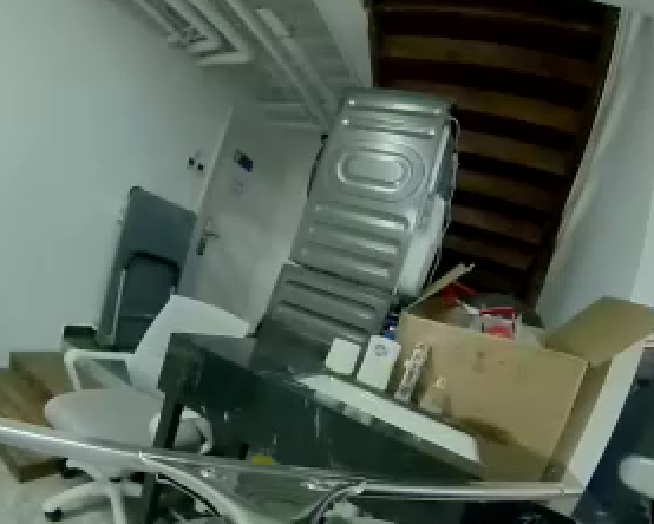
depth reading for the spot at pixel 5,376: 1.5 m
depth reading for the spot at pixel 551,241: 2.6 m
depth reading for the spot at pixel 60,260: 1.9 m
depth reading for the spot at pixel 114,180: 2.2 m
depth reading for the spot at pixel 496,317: 1.1 m
